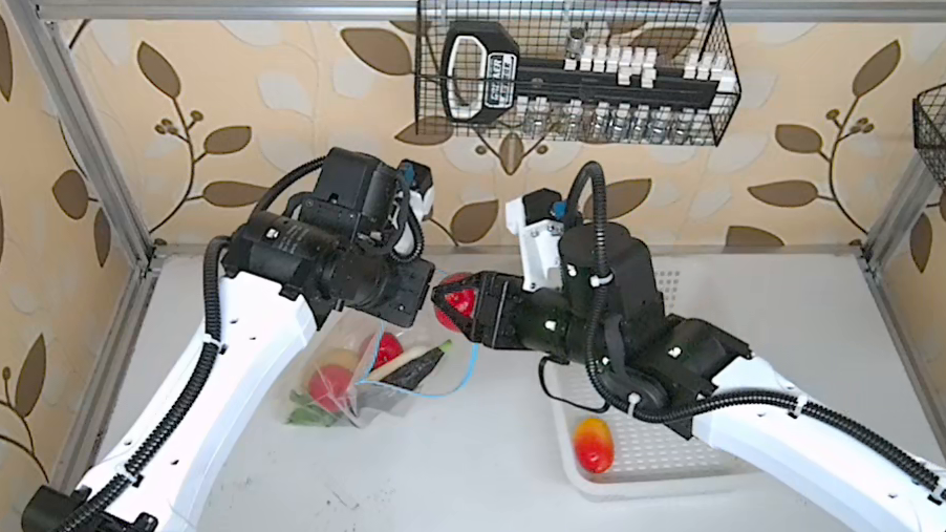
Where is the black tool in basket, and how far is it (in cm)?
(596, 93), 84.4 cm
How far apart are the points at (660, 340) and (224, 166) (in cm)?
77.6
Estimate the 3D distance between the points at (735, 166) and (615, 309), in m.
0.659
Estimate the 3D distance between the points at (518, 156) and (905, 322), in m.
0.652
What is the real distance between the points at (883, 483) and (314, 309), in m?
0.392
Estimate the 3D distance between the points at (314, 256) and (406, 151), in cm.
61.3
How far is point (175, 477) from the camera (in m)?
0.460
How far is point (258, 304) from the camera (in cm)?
52.0
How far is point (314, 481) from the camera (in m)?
0.977
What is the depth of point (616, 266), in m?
0.566
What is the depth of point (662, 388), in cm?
57.1
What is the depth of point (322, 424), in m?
1.001
